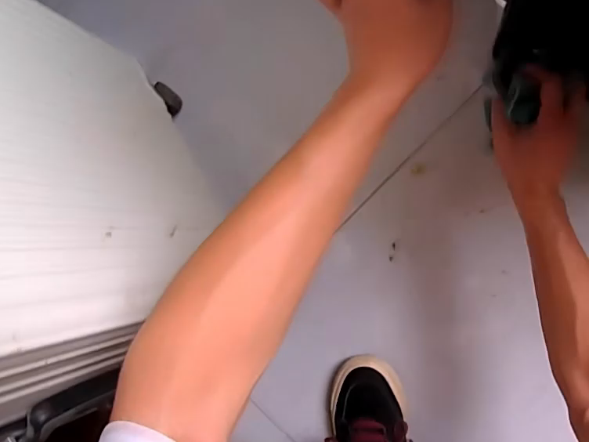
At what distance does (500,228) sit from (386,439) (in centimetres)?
33.0

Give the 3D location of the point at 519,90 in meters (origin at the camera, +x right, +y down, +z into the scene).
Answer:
(0.200, -0.122, 0.393)

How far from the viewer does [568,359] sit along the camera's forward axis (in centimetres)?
37.1

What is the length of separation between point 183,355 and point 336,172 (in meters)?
0.138

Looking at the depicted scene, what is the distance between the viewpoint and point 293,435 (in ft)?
2.270

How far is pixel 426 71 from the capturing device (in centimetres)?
30.0

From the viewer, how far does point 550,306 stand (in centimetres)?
39.8

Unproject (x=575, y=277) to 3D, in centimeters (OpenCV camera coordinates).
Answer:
(25.4, 5.3, 38.2)

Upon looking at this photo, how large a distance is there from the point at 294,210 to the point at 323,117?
0.064 m

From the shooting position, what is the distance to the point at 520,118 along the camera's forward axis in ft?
1.311

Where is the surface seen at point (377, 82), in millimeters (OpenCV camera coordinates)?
(51, -89, 298)

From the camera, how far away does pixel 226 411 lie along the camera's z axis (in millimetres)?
251

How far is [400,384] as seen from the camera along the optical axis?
0.634 metres

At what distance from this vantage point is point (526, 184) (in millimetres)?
431

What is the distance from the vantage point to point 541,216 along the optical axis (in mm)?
415
